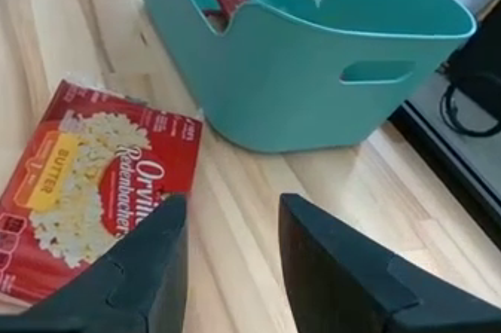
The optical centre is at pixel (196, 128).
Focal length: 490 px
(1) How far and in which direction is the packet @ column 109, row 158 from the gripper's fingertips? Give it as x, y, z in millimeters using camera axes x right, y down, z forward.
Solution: [-62, -1, 191]
